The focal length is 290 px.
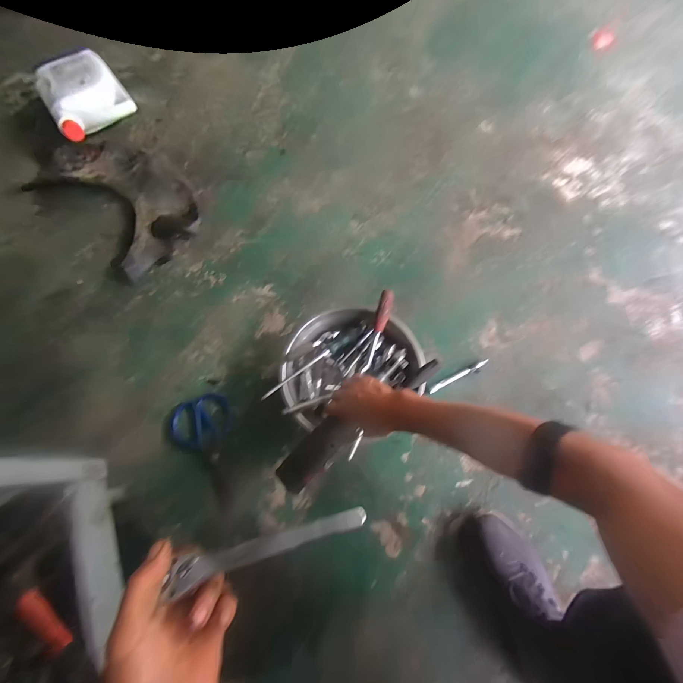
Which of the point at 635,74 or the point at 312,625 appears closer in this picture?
the point at 312,625

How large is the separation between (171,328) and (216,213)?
13.27 inches

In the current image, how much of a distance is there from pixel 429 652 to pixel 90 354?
0.889 m

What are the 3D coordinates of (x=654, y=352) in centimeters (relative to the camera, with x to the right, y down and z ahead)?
(70.1, 2.5, 64.5)

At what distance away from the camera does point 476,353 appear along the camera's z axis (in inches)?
25.25

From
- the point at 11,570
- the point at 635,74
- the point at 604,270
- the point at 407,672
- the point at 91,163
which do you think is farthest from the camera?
the point at 635,74

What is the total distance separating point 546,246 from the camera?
737 mm

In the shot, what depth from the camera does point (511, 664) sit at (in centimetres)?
44.9

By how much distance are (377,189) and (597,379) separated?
0.733m

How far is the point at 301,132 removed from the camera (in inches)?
35.13

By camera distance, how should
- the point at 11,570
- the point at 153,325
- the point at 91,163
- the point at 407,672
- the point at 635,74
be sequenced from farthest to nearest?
the point at 635,74, the point at 91,163, the point at 153,325, the point at 407,672, the point at 11,570

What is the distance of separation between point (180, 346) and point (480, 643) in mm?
781

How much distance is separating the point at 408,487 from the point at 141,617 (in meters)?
0.448

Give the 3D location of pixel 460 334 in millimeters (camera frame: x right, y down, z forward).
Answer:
(270, -17, 655)

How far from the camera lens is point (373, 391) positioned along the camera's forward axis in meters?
0.425

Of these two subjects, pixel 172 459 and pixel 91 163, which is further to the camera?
pixel 91 163

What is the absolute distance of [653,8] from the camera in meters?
1.100

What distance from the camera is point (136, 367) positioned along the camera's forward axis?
2.082 feet

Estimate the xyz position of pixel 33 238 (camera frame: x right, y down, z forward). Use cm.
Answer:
(-78.9, -26.4, 73.7)

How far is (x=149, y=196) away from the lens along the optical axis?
0.794 metres

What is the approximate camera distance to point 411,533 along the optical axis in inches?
20.38

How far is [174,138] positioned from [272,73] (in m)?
0.417

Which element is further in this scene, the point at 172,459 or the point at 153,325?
the point at 153,325
